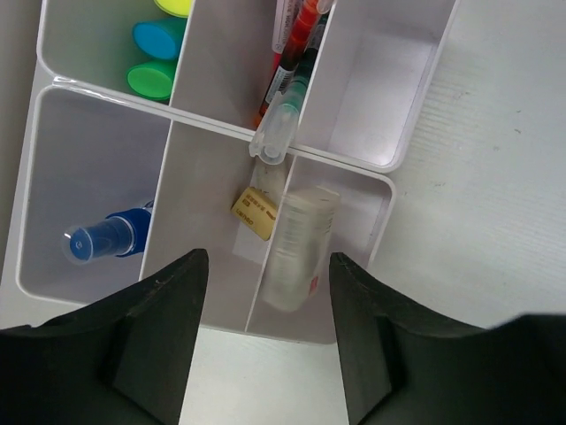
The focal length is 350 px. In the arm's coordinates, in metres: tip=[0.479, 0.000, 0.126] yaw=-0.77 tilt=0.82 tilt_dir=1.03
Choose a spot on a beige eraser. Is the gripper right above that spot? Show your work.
Beige eraser: at (252, 213)
Where the gripper would land: (278, 248)
Gap right in the image: about -0.033 m
Gap up in the image: about 0.011 m
Image right, in the arm's axes = (cos(yaw), sin(yaw)) = (cos(-0.77), sin(-0.77)) = (0.718, -0.696)
Image up, in the arm's axes = (-sin(yaw), cos(yaw)) = (0.696, 0.718)
Move = gap right * image right + gap up * image up = -0.033 * (0.718, -0.696) + 0.011 * (0.696, 0.718) = (-0.016, 0.031) m
Goal = tip + move = (0.479, 0.000) + (-0.016, 0.031) = (0.463, 0.031) m
Distance to move = sqrt((-0.016)^2 + 0.031^2) = 0.035 m
Lined up (within 0.02 m)? 0.035 >= 0.02, so no
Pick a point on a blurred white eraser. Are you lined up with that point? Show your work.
Blurred white eraser: at (301, 249)
Where the gripper would land: (278, 248)
Gap right in the image: about 0.011 m
Gap up in the image: about 0.000 m
Image right, in the arm's axes = (cos(yaw), sin(yaw)) = (cos(-0.77), sin(-0.77)) = (0.718, -0.696)
Image up, in the arm's axes = (-sin(yaw), cos(yaw)) = (0.696, 0.718)
Move = gap right * image right + gap up * image up = 0.011 * (0.718, -0.696) + 0.000 * (0.696, 0.718) = (0.008, -0.008) m
Goal = tip + move = (0.479, 0.000) + (0.008, -0.008) = (0.487, -0.008) m
Distance to move = sqrt(0.008^2 + (-0.008)^2) = 0.011 m
Lined up (within 0.02 m)? 0.011 < 0.02, so yes
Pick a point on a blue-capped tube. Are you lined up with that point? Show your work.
Blue-capped tube: at (100, 242)
Where the gripper would land: (278, 248)
Gap right in the image: about -0.070 m
Gap up in the image: about 0.006 m
Image right, in the arm's axes = (cos(yaw), sin(yaw)) = (cos(-0.77), sin(-0.77)) = (0.718, -0.696)
Image up, in the arm's axes = (-sin(yaw), cos(yaw)) = (0.696, 0.718)
Move = gap right * image right + gap up * image up = -0.070 * (0.718, -0.696) + 0.006 * (0.696, 0.718) = (-0.046, 0.053) m
Goal = tip + move = (0.479, 0.000) + (-0.046, 0.053) = (0.433, 0.053) m
Distance to move = sqrt((-0.046)^2 + 0.053^2) = 0.070 m
Lined up (within 0.02 m)? 0.070 >= 0.02, so no
